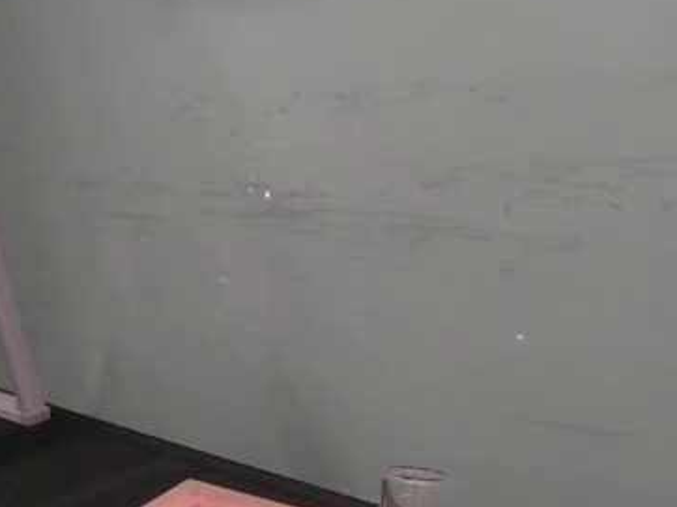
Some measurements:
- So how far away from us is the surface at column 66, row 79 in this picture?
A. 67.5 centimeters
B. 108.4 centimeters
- B. 108.4 centimeters
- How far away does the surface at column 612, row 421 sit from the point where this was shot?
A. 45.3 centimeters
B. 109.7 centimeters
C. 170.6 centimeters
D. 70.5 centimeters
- D. 70.5 centimeters
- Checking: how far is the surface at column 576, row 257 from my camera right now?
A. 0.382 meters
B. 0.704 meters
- B. 0.704 meters
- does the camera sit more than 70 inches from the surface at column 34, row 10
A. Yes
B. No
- B. No
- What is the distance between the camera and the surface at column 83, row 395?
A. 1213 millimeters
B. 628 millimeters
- A. 1213 millimeters
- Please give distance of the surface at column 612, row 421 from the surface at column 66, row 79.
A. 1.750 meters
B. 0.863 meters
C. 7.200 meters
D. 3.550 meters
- B. 0.863 meters
